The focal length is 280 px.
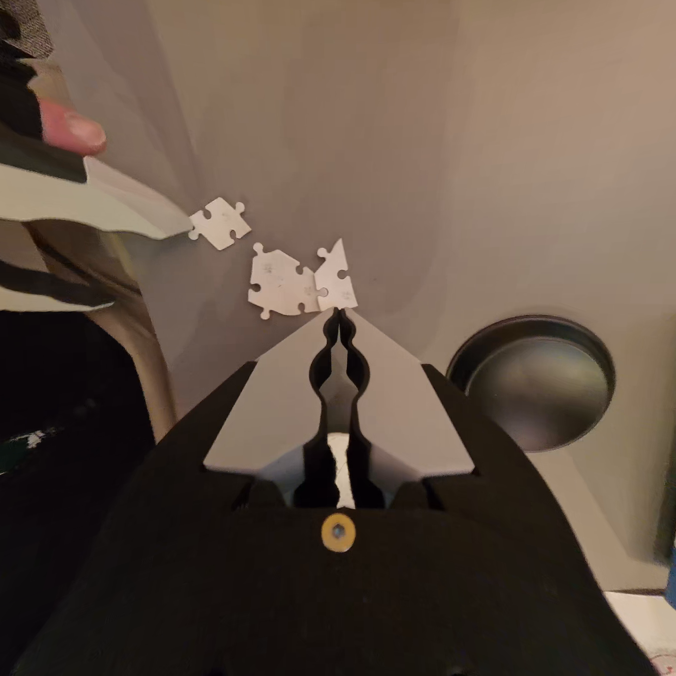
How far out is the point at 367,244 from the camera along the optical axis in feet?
0.54

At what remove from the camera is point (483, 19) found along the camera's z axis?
0.13m

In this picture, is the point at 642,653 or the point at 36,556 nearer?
the point at 642,653

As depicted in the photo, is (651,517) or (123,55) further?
(651,517)

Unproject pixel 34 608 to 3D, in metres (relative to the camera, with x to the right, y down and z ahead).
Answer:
(-0.190, 0.170, 0.178)

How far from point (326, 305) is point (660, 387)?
0.20m

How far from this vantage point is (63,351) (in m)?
0.20

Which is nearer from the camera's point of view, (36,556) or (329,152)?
(329,152)

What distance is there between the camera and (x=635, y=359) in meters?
0.16

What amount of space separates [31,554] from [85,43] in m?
0.30

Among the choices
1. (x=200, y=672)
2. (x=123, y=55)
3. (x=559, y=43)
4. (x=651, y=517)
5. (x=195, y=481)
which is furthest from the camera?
(x=651, y=517)

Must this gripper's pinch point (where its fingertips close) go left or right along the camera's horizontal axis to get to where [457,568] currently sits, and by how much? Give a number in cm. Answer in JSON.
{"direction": "right", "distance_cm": 1.9}

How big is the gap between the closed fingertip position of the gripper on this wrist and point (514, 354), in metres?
0.10

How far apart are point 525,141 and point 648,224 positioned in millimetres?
72

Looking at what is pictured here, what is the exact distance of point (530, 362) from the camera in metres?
0.16

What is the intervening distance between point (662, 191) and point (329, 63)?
0.17 m

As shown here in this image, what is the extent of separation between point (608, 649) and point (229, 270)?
0.20 metres

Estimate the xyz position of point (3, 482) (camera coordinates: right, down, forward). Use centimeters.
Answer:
(-19.4, 8.3, 16.4)

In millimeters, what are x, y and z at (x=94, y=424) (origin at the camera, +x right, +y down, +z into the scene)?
(-182, 65, 212)

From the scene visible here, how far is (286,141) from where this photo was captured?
0.516 ft

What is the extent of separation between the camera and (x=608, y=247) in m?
0.14

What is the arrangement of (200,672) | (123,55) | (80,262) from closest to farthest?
(200,672) < (123,55) < (80,262)

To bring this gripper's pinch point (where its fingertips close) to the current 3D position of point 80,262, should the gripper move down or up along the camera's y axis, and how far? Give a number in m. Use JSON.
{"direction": "up", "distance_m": 0.043}

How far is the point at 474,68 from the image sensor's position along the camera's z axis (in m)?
0.13

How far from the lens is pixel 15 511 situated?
0.552 ft

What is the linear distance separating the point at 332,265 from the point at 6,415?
215mm

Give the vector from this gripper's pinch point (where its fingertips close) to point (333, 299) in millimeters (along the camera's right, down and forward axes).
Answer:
(-3, -10, 25)
